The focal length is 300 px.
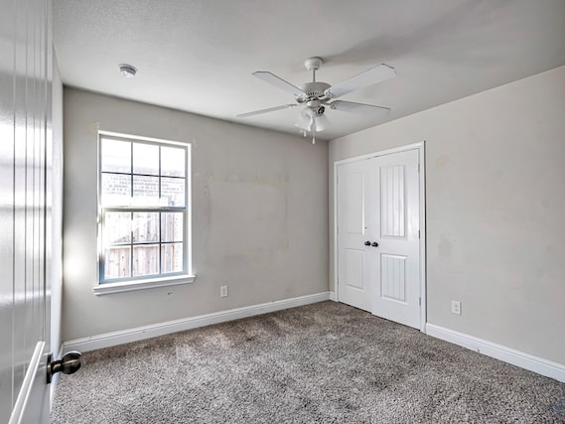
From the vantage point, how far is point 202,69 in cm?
237

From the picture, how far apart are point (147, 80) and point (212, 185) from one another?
1311 millimetres

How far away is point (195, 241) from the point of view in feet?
11.1

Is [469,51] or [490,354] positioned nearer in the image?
[469,51]

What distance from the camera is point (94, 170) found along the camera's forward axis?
2796mm

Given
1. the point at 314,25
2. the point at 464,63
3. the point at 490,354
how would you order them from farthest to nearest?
the point at 490,354
the point at 464,63
the point at 314,25

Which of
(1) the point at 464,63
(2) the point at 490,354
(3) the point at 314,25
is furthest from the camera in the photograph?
(2) the point at 490,354

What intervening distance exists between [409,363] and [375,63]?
2485mm

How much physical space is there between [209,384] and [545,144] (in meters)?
3.29

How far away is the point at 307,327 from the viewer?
345cm

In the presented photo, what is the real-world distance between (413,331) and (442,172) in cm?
174

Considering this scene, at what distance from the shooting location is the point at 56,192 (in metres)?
2.23

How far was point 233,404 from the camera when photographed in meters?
2.06

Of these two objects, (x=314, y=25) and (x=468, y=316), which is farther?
(x=468, y=316)

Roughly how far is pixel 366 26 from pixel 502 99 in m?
1.71

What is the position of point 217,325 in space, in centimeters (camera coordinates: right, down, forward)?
(-75, 130, 346)

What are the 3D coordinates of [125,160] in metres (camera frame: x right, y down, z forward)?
(-1.62, -0.53, 3.06)

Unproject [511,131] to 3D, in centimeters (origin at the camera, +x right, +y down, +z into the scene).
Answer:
(201, -71, 275)

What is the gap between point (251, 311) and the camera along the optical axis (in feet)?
12.4

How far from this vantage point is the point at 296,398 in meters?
2.13

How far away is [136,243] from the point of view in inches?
122

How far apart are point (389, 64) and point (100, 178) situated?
2785 millimetres
